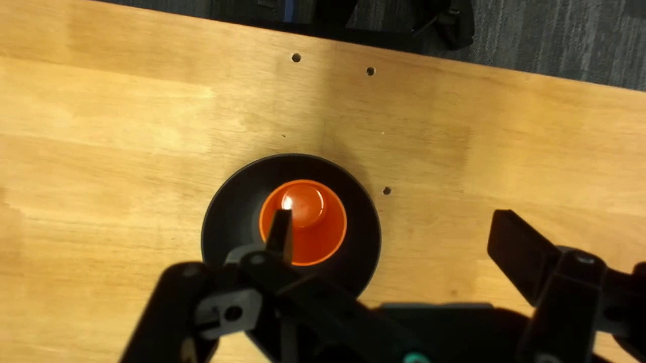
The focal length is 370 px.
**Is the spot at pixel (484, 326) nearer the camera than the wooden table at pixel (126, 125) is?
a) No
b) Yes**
b)

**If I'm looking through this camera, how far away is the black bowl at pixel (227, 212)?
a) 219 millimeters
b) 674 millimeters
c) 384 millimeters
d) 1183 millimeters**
c)

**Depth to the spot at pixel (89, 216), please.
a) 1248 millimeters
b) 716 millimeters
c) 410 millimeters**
c)

